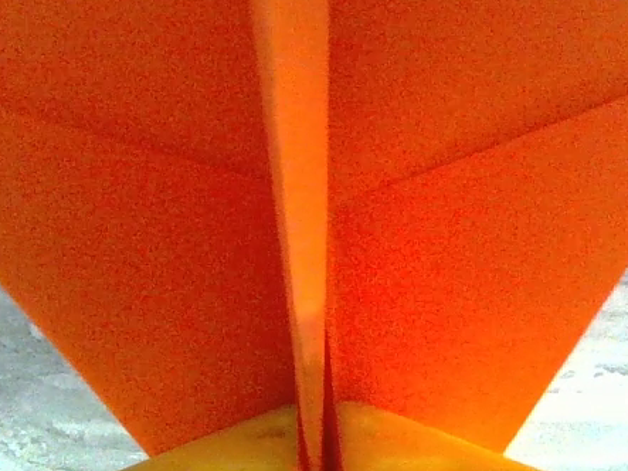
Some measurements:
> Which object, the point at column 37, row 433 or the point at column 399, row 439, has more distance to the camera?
the point at column 37, row 433
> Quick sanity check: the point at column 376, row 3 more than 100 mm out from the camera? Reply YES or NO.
NO
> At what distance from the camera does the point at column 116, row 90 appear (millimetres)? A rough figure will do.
77 mm
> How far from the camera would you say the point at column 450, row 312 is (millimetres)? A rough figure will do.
86 mm
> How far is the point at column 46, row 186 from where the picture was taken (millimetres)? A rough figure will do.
79 mm
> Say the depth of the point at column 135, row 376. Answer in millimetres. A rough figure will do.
86 mm
